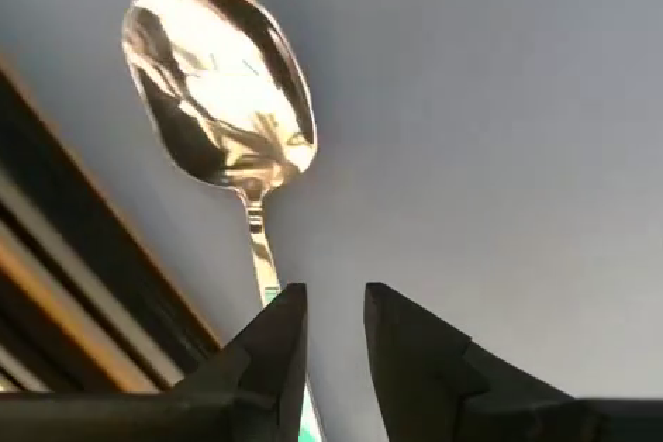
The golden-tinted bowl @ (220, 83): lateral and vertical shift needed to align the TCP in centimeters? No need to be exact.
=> left: 2 cm, up: 5 cm
